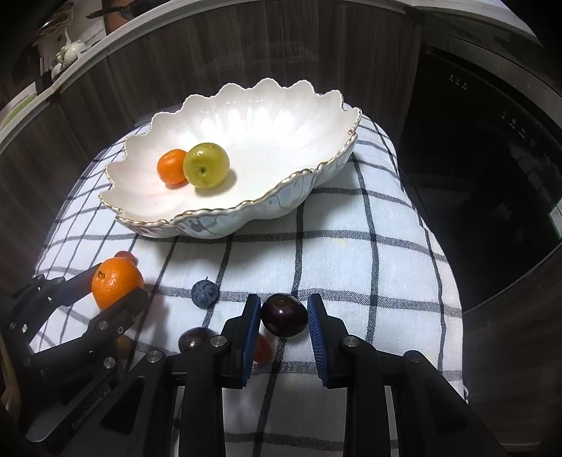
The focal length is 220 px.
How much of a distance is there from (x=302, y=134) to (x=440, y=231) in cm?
48.1

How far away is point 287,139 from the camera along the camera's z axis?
0.259 m

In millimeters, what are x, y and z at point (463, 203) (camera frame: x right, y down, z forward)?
(418, -89, 368)

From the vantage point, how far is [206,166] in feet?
0.617

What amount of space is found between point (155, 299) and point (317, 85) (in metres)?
0.682

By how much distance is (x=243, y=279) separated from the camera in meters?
0.164

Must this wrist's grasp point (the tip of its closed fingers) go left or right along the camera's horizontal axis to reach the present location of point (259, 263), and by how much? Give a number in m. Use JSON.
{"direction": "left", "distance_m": 0.020}

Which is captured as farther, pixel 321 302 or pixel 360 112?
pixel 360 112

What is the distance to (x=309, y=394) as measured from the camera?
0.111m

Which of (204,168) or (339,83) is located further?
(339,83)

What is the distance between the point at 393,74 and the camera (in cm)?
45.7

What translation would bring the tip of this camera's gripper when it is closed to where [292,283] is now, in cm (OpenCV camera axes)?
(0.5, -0.5, 2.9)

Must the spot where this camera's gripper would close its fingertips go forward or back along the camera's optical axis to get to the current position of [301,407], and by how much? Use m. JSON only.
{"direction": "back", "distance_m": 0.023}

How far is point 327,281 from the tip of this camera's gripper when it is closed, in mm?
41

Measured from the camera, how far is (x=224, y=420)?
103mm

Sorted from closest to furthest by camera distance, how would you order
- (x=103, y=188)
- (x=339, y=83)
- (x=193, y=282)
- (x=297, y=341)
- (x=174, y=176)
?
1. (x=297, y=341)
2. (x=193, y=282)
3. (x=174, y=176)
4. (x=103, y=188)
5. (x=339, y=83)

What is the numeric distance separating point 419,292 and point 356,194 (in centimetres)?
10.8

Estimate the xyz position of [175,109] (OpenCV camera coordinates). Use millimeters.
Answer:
(-380, -460, 582)

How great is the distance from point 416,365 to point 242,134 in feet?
1.046

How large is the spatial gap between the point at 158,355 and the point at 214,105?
1.109ft

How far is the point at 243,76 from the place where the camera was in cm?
50.8

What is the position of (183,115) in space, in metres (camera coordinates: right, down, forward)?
(-0.153, -0.193, 0.264)

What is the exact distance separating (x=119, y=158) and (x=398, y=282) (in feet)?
1.575

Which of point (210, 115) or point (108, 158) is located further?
point (108, 158)

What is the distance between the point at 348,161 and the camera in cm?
22.5

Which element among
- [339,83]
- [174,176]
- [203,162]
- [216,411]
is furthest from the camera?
[339,83]

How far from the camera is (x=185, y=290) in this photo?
6.37 inches
